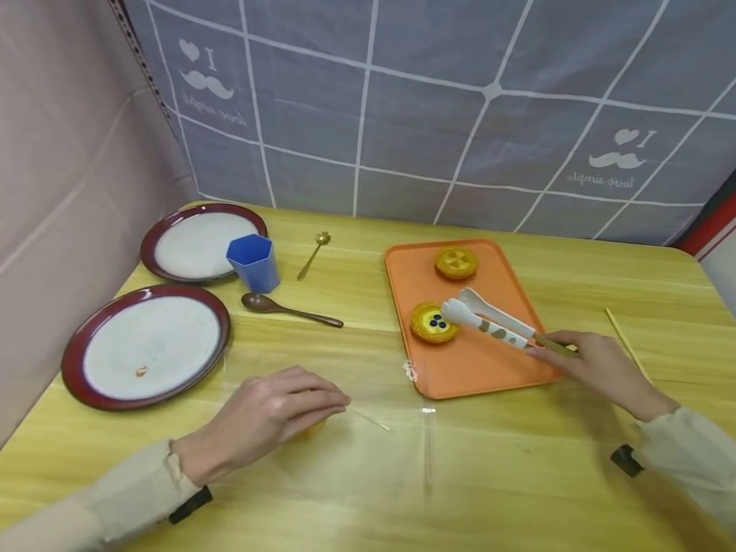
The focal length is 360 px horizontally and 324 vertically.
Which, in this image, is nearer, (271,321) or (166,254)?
(271,321)

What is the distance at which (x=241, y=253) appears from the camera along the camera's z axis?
520 millimetres

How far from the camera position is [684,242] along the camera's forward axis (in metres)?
0.68

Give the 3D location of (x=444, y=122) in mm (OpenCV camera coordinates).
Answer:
(105, -234, 484)

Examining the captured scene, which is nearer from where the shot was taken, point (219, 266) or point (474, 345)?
point (474, 345)

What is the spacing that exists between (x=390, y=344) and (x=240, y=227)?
34.9 centimetres

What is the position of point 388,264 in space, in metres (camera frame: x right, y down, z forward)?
(0.036, -0.022, 0.618)

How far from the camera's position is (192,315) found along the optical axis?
548 mm

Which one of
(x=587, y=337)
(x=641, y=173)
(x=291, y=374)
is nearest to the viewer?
(x=291, y=374)

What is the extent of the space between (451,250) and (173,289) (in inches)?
17.75

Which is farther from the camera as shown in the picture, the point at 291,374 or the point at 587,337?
the point at 587,337

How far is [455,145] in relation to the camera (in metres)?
0.51

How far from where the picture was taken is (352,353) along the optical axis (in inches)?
20.17

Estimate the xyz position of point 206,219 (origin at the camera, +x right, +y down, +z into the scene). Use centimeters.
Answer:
(-27.7, -10.7, 63.1)

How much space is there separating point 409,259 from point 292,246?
21.0cm

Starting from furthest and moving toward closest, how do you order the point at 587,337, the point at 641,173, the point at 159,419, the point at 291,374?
the point at 641,173 > the point at 159,419 > the point at 587,337 > the point at 291,374

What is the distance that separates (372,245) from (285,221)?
178 mm

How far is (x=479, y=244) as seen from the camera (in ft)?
2.12

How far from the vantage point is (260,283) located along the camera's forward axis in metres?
0.56

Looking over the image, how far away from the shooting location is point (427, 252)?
636 millimetres

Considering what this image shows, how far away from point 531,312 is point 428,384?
211mm

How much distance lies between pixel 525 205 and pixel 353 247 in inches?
12.41

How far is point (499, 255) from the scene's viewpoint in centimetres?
61.9
